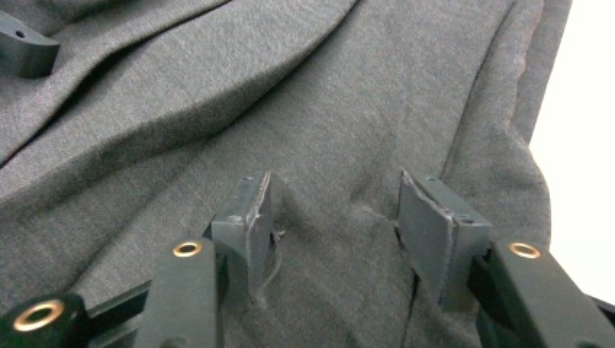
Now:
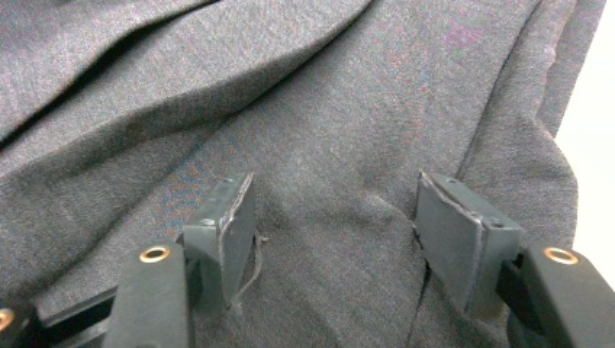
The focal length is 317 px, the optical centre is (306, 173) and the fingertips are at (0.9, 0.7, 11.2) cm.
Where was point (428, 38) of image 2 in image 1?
[404, 50]
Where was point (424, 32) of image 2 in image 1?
[399, 44]
